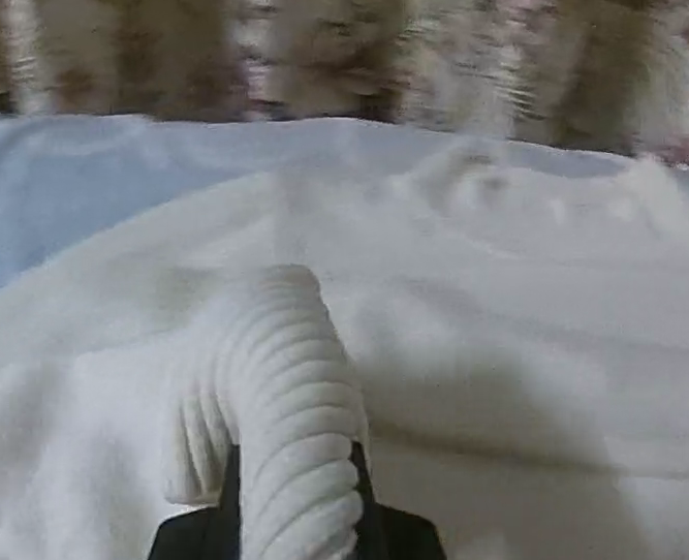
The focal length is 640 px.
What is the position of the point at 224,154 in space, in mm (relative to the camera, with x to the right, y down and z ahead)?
(-68, -72, 354)

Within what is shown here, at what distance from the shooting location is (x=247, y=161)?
1.148 feet

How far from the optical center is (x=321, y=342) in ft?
0.41

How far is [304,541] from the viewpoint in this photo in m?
0.09

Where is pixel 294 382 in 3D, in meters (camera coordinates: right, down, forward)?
(-0.009, 0.019, 0.115)

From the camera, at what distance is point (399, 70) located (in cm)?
63.0

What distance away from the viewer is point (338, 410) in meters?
0.11

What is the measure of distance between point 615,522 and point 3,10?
568 mm

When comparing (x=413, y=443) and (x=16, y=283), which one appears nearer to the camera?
(x=413, y=443)

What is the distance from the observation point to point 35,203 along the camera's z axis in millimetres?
310

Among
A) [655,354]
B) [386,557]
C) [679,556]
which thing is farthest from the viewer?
[655,354]

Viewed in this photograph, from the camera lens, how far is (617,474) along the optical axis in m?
0.22

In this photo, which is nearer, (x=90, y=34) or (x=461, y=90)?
(x=90, y=34)

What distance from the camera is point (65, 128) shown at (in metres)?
0.36

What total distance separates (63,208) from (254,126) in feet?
0.42

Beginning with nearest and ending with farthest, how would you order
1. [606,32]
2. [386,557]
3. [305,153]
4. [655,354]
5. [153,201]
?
[386,557] < [655,354] < [153,201] < [305,153] < [606,32]

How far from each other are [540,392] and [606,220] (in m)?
0.14

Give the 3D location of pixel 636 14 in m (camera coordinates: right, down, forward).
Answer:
(0.289, -0.258, 0.537)

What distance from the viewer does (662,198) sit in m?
0.34

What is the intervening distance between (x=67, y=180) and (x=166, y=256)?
10.0 cm

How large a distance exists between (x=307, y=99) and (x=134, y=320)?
0.40 meters

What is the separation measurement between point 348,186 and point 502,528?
19.0 cm
